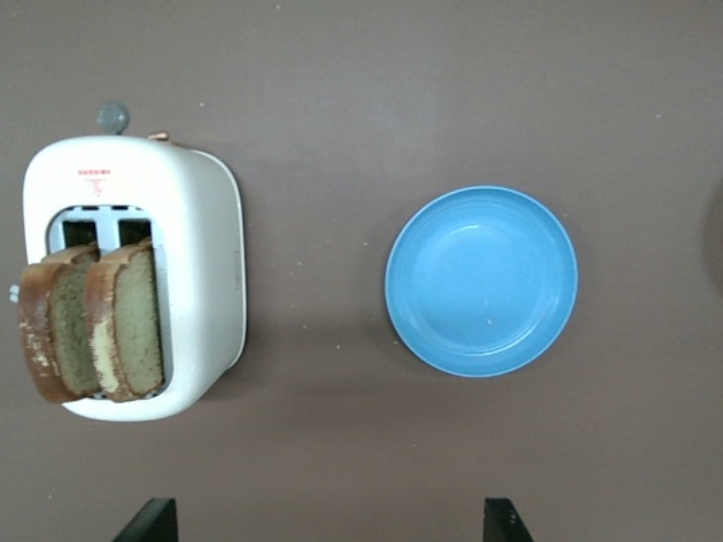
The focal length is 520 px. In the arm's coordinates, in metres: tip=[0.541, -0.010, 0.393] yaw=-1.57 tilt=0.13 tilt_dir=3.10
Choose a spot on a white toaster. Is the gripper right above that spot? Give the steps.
White toaster: pixel (193, 282)
Going straight down, the gripper lands at: (357, 288)
Gap right in the image ≈ -0.123 m
Gap up in the image ≈ 0.034 m
Image right, in the arm's axes = (cos(yaw), sin(yaw)) = (cos(-1.57), sin(-1.57)) = (0.001, -1.000)
Image up, in the arm's axes = (-sin(yaw), cos(yaw)) = (1.000, 0.001)
Move = gap right · image right + gap up · image up = -0.123 · (0.001, -1.000) + 0.034 · (1.000, 0.001) = (0.034, 0.123) m
Target = tip + move = (0.541, -0.010) + (0.034, 0.123) = (0.575, 0.113) m
Distance to move = √(0.034² + 0.123²) = 0.128 m
Lined up (within 0.02 m)? 0.128 ≥ 0.02, so no
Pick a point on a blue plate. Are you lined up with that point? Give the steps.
Blue plate: pixel (480, 282)
Going straight down, the gripper lands at: (357, 288)
Gap right in the image ≈ 0.131 m
Gap up in the image ≈ 0.005 m
Image right, in the arm's axes = (cos(yaw), sin(yaw)) = (cos(-1.57), sin(-1.57)) = (0.001, -1.000)
Image up, in the arm's axes = (-sin(yaw), cos(yaw)) = (1.000, 0.001)
Move = gap right · image right + gap up · image up = 0.131 · (0.001, -1.000) + 0.005 · (1.000, 0.001) = (0.005, -0.131) m
Target = tip + move = (0.541, -0.010) + (0.005, -0.131) = (0.546, -0.141) m
Distance to move = √(0.005² + (-0.131)²) = 0.131 m
Lined up (within 0.02 m)? 0.131 ≥ 0.02, so no
